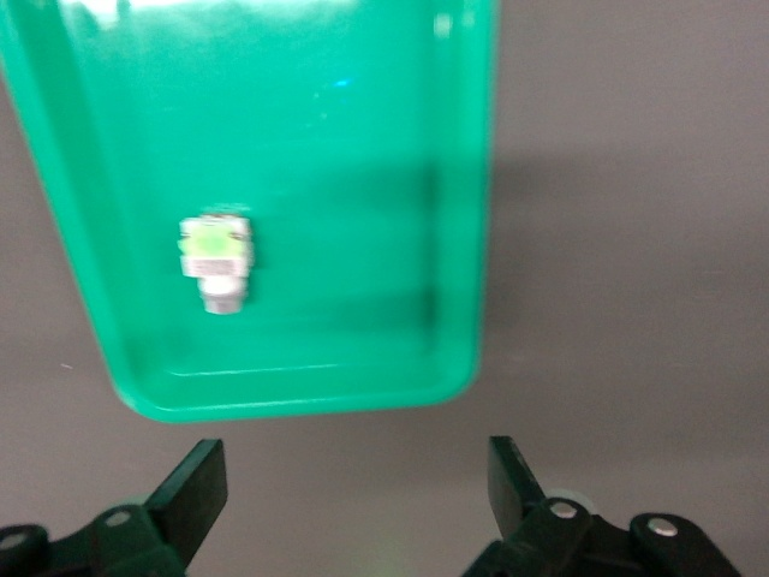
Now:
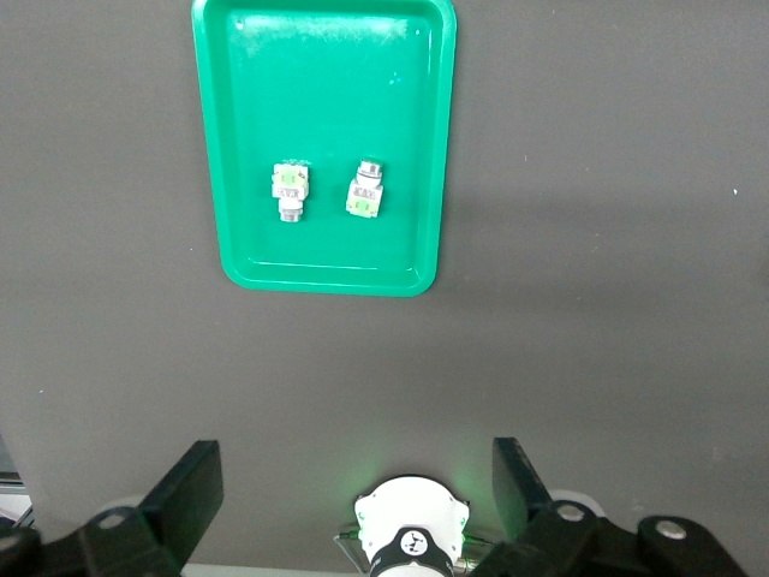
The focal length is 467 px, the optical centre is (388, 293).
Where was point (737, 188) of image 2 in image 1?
out of view
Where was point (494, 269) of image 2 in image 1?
[560, 342]
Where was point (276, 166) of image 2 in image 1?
[188, 224]
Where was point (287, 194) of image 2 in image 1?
[214, 269]
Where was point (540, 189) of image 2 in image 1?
[632, 215]
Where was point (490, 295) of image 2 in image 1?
[554, 378]
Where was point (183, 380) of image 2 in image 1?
hidden
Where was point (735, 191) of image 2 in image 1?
out of view
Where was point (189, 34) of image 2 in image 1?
out of view
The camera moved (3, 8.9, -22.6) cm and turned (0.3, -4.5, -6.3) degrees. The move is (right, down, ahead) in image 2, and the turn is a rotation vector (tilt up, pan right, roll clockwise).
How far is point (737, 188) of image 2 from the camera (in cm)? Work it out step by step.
In image 1: out of view, so can't triangulate
Depth by eye ≈ 53.4 cm
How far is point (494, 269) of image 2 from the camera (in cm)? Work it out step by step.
In image 1: (560, 342)
Lens distortion: small
Corrected for the turn = (560, 342) rotated by (-0.3, 4.5, 6.3) degrees = (596, 367)
Disparity in x = 596 - 494 = 102 px
Pixels from centre = 596 - 388 = 208 px
Depth = (focal length × move right - pixels from centre × move ahead) / disparity = (467 × 3 - 208 × (-22.6)) / 102 = (1401 - (-4700.8)) / 102 = 6101.8 / 102 = 59.8 cm
